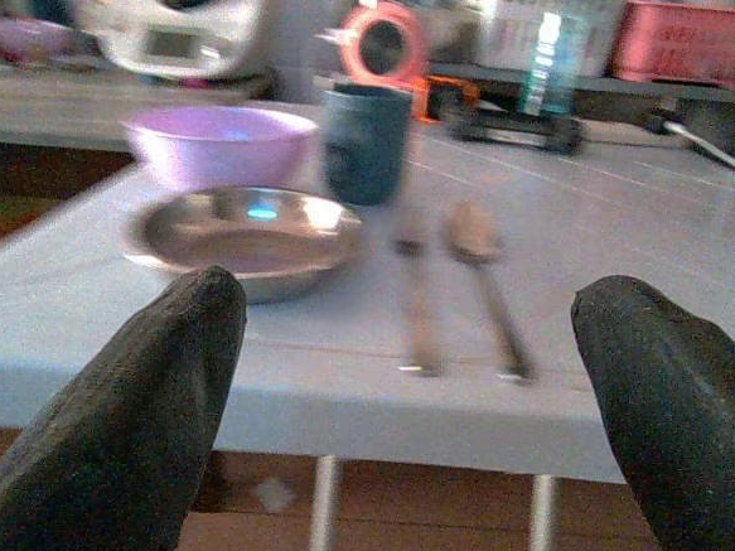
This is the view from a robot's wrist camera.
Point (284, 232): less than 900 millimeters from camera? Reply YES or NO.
YES
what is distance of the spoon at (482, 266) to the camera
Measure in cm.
Roughly 35.1 centimeters from the viewpoint.
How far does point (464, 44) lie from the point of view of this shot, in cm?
85.3 centimeters.
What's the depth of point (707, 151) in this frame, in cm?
Around 76.3 centimeters.
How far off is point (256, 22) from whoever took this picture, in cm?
The depth is 91.2 centimeters.
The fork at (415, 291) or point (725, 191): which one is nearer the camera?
The fork at (415, 291) is nearer the lens.
